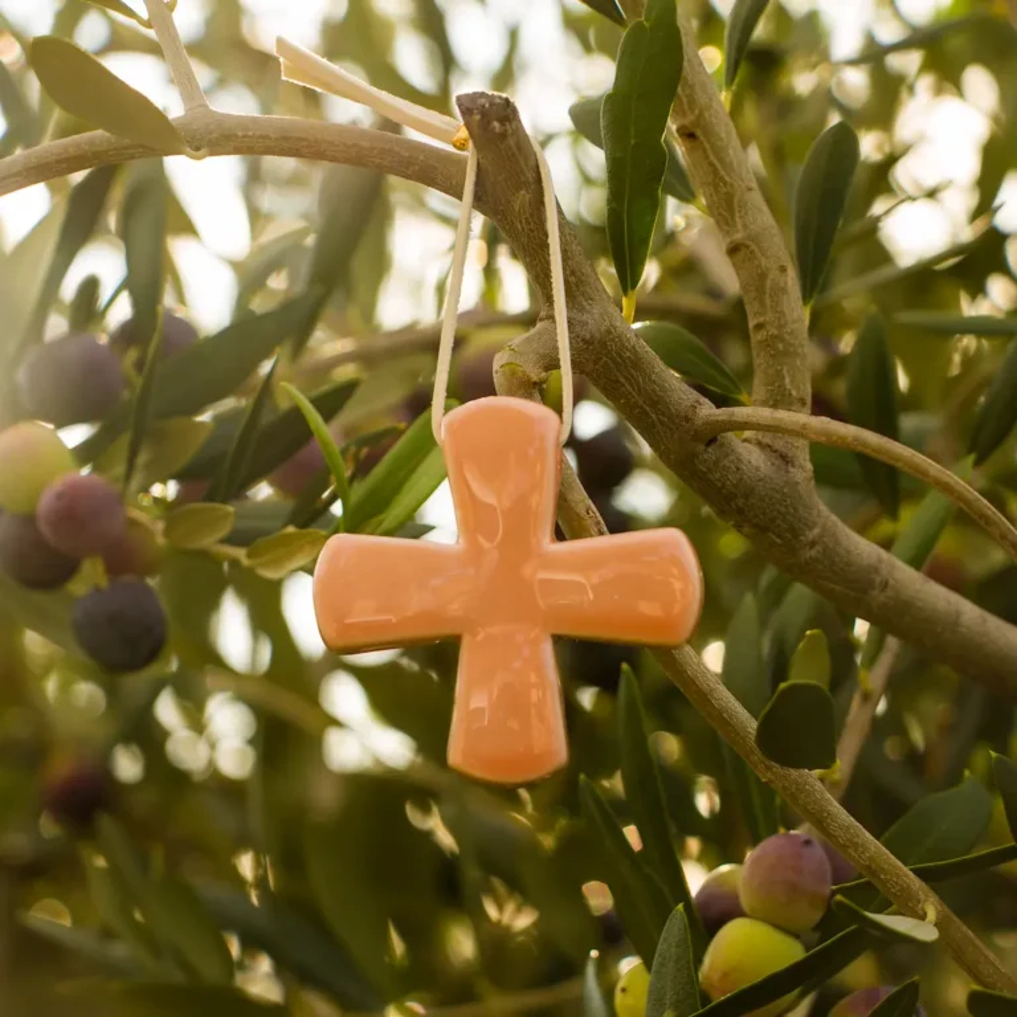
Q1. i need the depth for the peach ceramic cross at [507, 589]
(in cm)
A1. 25.9 cm

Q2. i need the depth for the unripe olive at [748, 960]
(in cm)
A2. 29.2 cm

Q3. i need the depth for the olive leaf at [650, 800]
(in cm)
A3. 31.3 cm

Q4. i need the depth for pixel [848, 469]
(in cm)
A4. 37.0 cm

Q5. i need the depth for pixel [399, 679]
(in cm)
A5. 42.2 cm

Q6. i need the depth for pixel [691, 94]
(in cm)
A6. 28.5 cm

